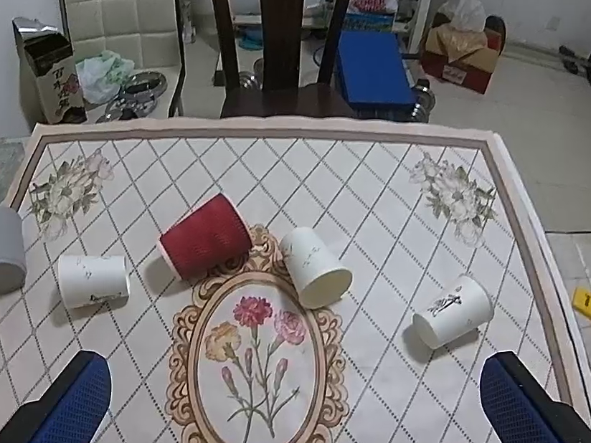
<question>Where is the red cup at [213, 234] relative to the white paper cup at [320, 279] in the image, left or right?</question>
<answer>Left</answer>
<question>Is the width of the red cup at [213, 234] larger than 200 mm? Yes or no?</question>
<answer>No</answer>
<question>Is the white paper cup at [320, 279] wider than what fits between fingers that open to 32 mm? Yes or no?</question>
<answer>Yes</answer>
